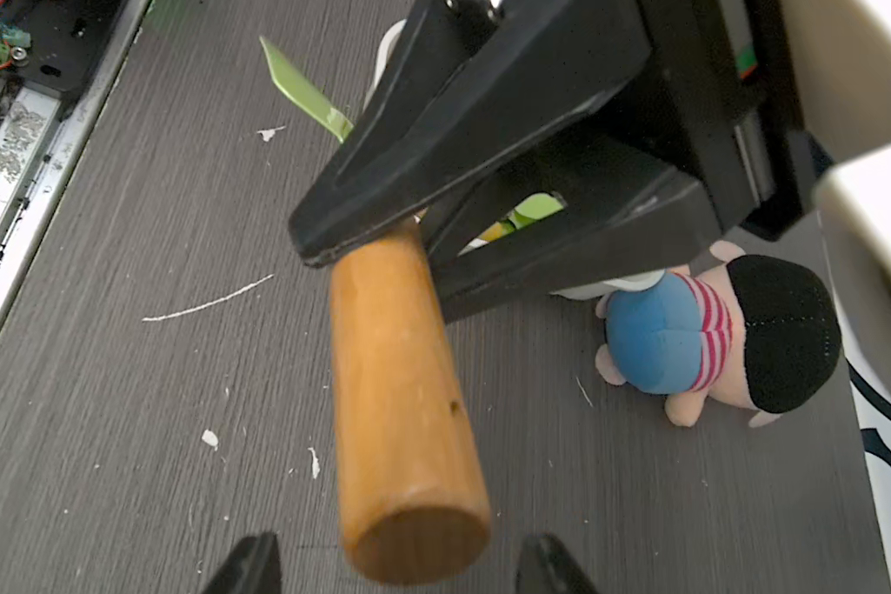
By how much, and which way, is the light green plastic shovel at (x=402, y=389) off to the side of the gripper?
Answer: left: 0.1 inches
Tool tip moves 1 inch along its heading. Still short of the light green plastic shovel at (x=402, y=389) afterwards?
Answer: nope
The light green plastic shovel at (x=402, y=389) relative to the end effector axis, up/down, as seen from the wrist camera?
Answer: up: 0.9 inches
